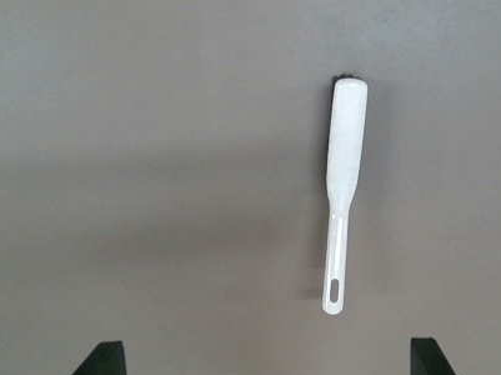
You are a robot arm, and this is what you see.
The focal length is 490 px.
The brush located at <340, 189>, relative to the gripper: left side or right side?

Right

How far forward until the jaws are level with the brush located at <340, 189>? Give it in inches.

Approx. 16.5 in

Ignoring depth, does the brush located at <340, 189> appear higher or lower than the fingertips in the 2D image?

Higher

